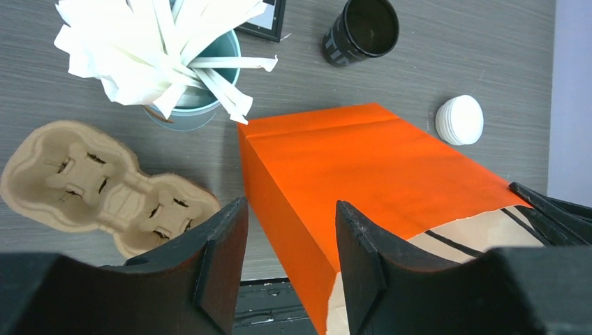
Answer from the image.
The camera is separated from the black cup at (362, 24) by 456mm.
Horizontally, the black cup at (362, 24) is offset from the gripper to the right.
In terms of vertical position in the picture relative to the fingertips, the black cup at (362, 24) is further up.
